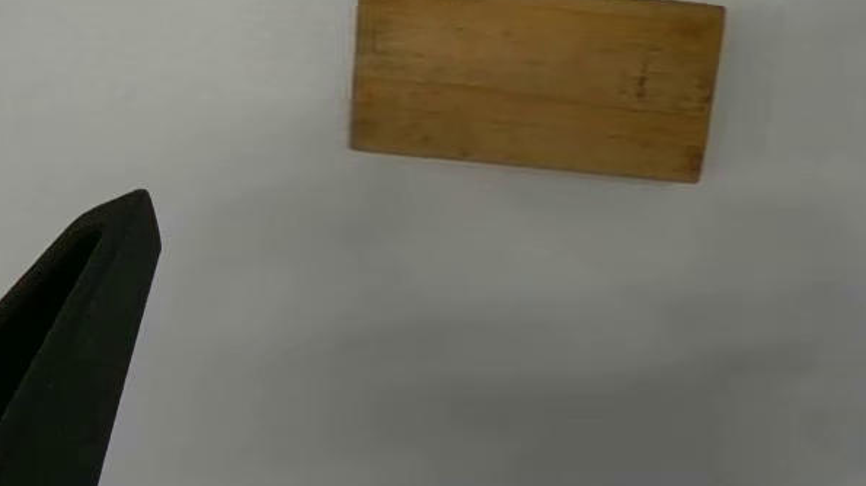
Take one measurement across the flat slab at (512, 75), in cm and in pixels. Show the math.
Physical size ~ 6.6 cm
Endpoints: (354, 60), (713, 95)
Size in the image = sqrt((713 - 354)**2 + (95 - 60)**2) = 361 px
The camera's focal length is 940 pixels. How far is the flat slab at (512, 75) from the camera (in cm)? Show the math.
Distance = focal length * physical size / size in the image = 940 * 6.6 / 361 = 17.2 cm
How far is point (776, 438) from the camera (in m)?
0.201
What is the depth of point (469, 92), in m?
0.174
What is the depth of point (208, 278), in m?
0.195
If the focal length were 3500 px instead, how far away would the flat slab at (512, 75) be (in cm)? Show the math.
Distance = focal length * physical size / size in the image = 3500 * 6.6 / 361 = 64.0 cm
